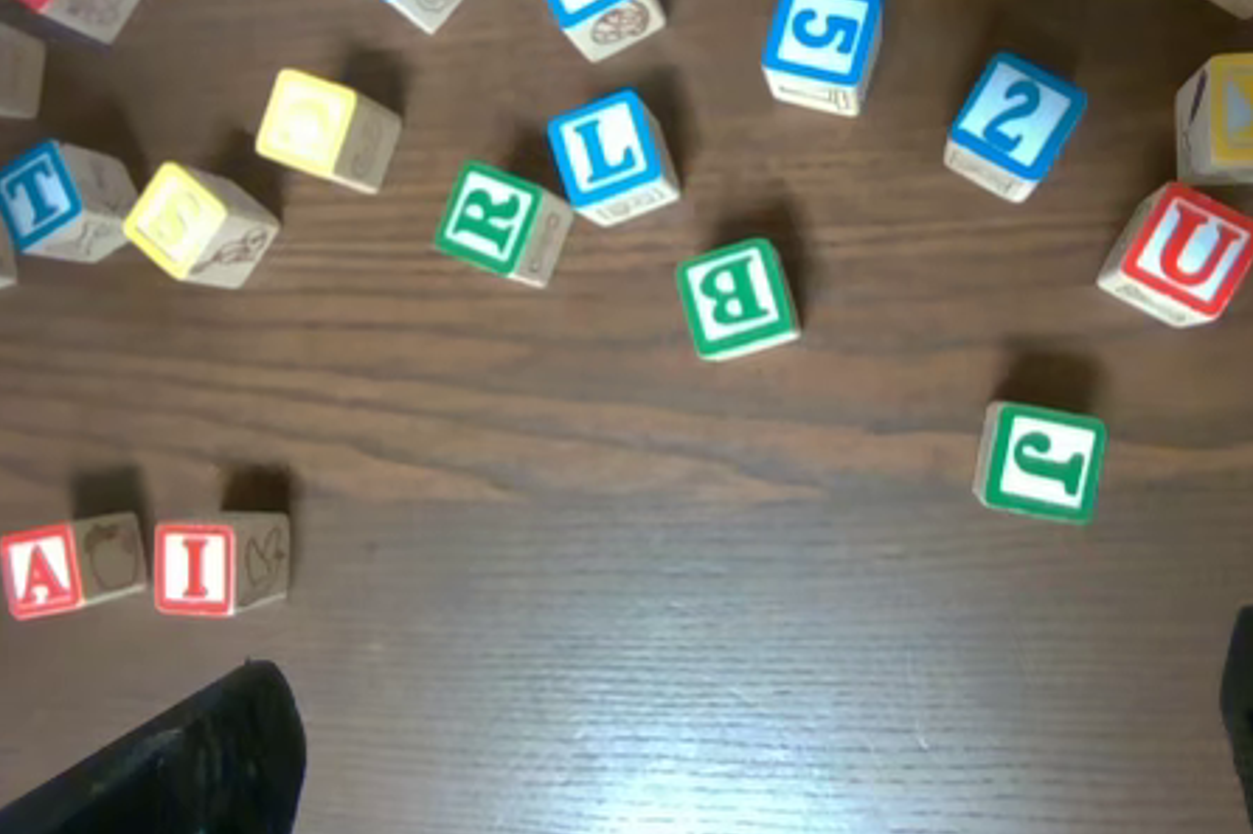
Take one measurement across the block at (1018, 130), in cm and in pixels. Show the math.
Real size ≈ 2.9 cm
Endpoints: (969, 102), (1056, 153)
Size in pixels = √((1056 - 969)² + (153 - 102)²) = 101 px
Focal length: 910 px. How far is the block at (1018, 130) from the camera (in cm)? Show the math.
Distance from the camera = focal length × real size / size in pixels = 910 × 2.9 / 101 = 26.1 cm
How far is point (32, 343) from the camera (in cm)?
34.8
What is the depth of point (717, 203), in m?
0.306
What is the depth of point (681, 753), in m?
0.305
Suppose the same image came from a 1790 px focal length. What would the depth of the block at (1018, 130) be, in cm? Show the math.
Distance from the camera = focal length × real size / size in pixels = 1790 × 2.9 / 101 = 51.4 cm
